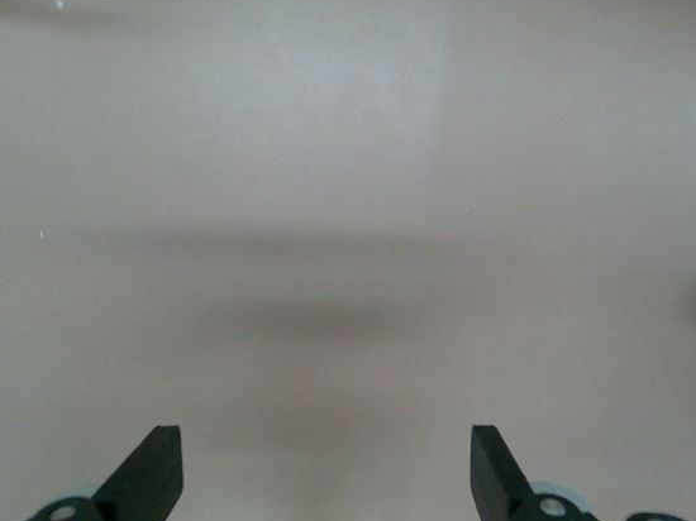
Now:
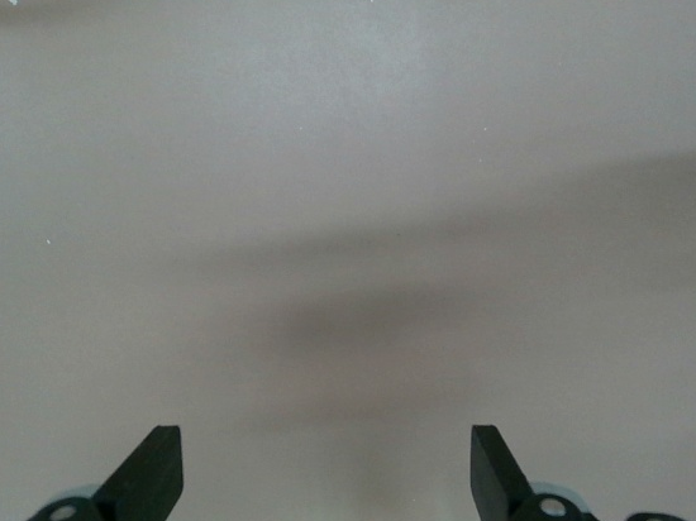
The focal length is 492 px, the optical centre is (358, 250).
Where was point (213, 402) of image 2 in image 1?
[176, 413]
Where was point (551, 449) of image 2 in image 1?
hidden
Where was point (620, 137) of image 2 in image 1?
[587, 233]
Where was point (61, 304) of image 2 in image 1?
[42, 296]
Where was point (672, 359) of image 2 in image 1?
[598, 431]
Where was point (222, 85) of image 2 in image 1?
[246, 120]
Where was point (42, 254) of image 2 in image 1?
[34, 245]
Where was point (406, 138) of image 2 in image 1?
[405, 200]
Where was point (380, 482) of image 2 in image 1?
[322, 510]
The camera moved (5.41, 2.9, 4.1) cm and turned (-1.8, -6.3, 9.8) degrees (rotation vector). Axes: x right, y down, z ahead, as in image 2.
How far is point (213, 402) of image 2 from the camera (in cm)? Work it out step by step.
In image 1: (176, 413)
Lens distortion: small
With the camera's turn undone = (176, 413) rotated by (1.8, 6.3, -9.8) degrees = (264, 414)
Parallax in x = 264 - 213 = 51 px
Pixels from centre = 264 - 358 = -94 px
Depth = (focal length * move right - pixels from centre * move ahead) / parallax = (492 * 5.41 - (-94) * 4.1) / 51 = (2661.72 - (-385.4)) / 51 = 3047.12 / 51 = 59.7 cm
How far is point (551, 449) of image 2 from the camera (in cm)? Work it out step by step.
In image 1: hidden, so can't triangulate
Estimated depth ≈ 61.6 cm
